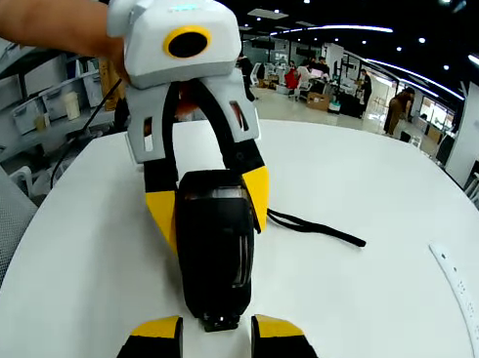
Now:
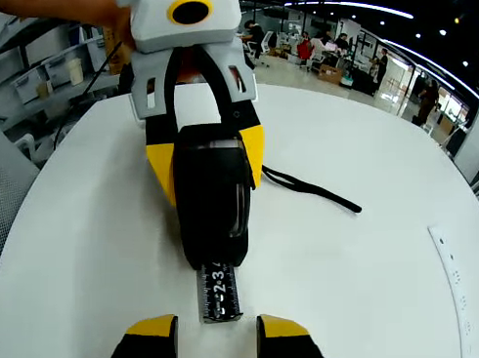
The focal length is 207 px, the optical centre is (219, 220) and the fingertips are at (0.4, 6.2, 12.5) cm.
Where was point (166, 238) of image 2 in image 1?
[167, 284]
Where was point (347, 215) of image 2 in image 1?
[352, 250]
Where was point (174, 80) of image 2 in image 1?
[172, 118]
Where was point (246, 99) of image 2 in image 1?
[249, 138]
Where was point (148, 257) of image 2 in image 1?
[149, 301]
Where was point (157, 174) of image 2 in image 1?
[158, 223]
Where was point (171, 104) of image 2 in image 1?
[170, 146]
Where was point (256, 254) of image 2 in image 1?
[260, 294]
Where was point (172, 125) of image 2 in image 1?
[172, 171]
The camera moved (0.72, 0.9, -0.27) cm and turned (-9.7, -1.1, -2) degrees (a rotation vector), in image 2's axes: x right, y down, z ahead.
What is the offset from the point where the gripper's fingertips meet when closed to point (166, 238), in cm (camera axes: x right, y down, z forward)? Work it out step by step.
In image 1: (167, 284)
Lens distortion: small
Corrected for the turn = (167, 284) rotated by (9.7, 1.1, 2) degrees = (171, 245)
Parallax in y = 245 - 238 = 7 px, too small to triangulate
Estimated depth ≈ 16.8 cm
Right of the camera = (x - centre x) * depth / focal length = (166 - 219) * 16.8 / 207 = -4.3 cm
Down from the camera = (y - centre y) * depth / focal length = (238 - 220) * 16.8 / 207 = 1.5 cm
From the fingertips = (right, down, depth) - fingertips = (-4.3, 1.5, 16.8) - (0.4, 6.2, 12.5) = (-4.7, -4.7, 4.3) cm
Would the fingertips close on that exact spot? no
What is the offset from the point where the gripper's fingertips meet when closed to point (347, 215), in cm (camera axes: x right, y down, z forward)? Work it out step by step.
In image 1: (352, 250)
Lens distortion: too large to triangulate
Estimated depth ≈ 18.7 cm
Right of the camera ≈ 13.4 cm
Down from the camera ≈ -0.6 cm
From the fingertips = (right, down, depth) - fingertips = (13.4, -0.6, 18.7) - (0.4, 6.2, 12.5) = (13.0, -6.8, 6.2) cm
Would the fingertips close on that exact spot? no
